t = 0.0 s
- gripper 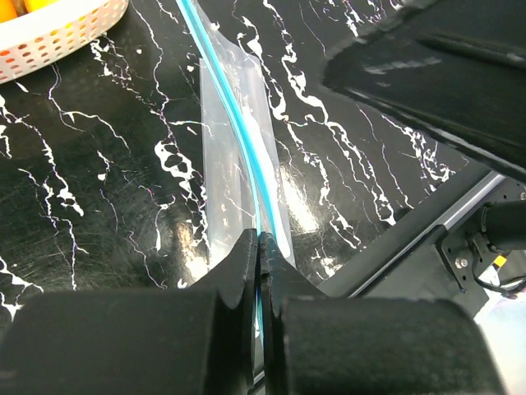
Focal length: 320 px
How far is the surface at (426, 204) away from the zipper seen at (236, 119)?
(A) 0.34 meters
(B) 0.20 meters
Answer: (A) 0.34 meters
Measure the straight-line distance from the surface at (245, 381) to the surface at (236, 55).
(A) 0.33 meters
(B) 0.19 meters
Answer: (A) 0.33 meters
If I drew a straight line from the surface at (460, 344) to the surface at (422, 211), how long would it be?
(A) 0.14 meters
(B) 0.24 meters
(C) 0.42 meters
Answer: (C) 0.42 meters
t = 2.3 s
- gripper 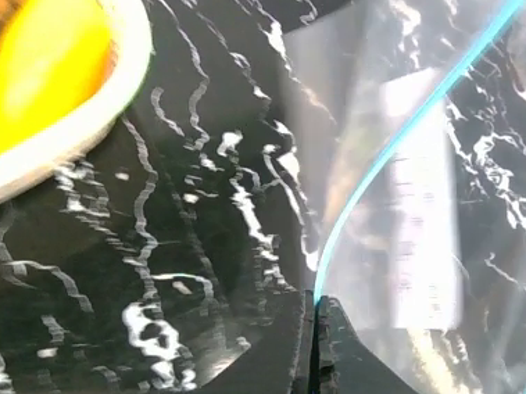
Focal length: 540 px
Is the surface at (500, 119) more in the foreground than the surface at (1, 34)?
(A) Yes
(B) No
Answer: (B) No
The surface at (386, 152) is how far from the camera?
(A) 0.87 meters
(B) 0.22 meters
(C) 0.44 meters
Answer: (C) 0.44 meters
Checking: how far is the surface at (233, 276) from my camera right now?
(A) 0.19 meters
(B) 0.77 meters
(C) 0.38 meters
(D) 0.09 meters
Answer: (C) 0.38 meters
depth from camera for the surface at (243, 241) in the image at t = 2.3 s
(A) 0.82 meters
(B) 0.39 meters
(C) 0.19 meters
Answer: (B) 0.39 meters
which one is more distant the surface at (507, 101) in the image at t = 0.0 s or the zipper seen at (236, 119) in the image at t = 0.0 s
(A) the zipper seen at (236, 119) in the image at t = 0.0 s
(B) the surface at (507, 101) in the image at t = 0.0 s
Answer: (A) the zipper seen at (236, 119) in the image at t = 0.0 s
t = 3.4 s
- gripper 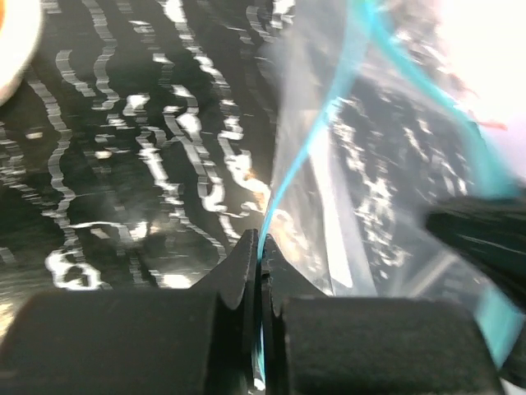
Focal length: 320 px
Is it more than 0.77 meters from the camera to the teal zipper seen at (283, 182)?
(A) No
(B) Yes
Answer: (A) No
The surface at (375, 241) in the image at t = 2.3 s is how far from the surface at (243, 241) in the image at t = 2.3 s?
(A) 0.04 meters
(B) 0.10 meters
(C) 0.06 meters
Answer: (B) 0.10 meters
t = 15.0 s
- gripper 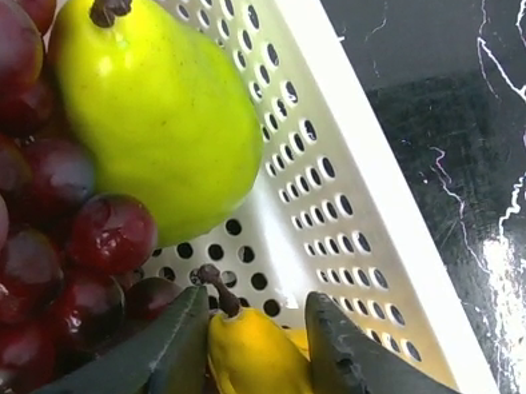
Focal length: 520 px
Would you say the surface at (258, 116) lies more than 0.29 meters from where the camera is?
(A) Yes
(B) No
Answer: (B) No
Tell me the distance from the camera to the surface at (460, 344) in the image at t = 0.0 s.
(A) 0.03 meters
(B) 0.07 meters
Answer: (A) 0.03 meters
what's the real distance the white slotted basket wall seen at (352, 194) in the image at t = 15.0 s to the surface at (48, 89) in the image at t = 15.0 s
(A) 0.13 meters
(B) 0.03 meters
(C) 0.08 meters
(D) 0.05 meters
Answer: (C) 0.08 meters
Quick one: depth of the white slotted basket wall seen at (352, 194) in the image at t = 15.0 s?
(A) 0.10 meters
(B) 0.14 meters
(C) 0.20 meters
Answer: (B) 0.14 meters
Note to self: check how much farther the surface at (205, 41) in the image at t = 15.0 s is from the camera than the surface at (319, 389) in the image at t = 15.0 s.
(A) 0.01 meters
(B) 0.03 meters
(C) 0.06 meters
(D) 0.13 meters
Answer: (B) 0.03 meters
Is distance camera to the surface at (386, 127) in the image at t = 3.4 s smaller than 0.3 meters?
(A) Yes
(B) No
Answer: (B) No
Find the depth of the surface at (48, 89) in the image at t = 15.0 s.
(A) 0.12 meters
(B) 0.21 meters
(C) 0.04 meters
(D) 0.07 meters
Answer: (A) 0.12 meters
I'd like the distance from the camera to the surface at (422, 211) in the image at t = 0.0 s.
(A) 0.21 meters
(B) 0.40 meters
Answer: (B) 0.40 meters
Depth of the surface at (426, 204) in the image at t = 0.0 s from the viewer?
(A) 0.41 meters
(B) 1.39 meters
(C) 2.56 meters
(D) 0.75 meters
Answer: (A) 0.41 meters
